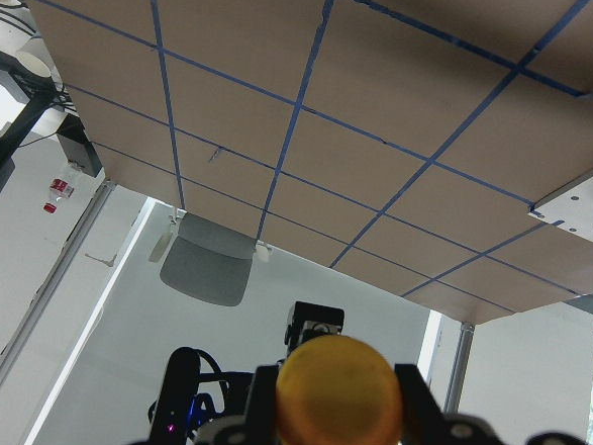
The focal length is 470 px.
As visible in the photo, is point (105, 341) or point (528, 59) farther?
point (105, 341)

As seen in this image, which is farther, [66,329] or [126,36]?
[66,329]

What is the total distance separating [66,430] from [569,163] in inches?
95.39

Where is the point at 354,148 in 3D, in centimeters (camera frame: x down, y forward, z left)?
(-13.1, 83.0, -10.2)

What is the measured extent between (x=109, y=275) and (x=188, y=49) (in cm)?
198.0

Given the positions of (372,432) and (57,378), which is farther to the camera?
(57,378)

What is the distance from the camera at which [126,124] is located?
105.0cm

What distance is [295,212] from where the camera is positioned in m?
1.166

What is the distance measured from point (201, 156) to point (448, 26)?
656mm

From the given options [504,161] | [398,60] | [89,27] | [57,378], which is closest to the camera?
[398,60]

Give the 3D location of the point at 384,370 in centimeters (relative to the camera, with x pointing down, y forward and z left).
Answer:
(4.5, 14.2, -2.7)

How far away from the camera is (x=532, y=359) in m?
2.688

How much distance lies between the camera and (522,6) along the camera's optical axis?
490 millimetres

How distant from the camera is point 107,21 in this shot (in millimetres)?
747

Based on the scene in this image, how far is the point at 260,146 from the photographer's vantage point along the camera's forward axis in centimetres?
93.5

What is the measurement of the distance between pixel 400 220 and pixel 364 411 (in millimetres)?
907

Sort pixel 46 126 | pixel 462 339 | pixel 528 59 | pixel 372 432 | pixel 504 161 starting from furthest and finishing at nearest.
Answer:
pixel 462 339 > pixel 46 126 > pixel 504 161 > pixel 528 59 > pixel 372 432

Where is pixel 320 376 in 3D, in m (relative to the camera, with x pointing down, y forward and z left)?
(0.046, 0.139, -0.007)

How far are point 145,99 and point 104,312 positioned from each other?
1746 millimetres

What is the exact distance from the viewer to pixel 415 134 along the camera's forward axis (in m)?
0.738

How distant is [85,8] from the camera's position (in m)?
0.737

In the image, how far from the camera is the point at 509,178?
0.757 m

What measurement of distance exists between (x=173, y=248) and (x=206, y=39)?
1.830m
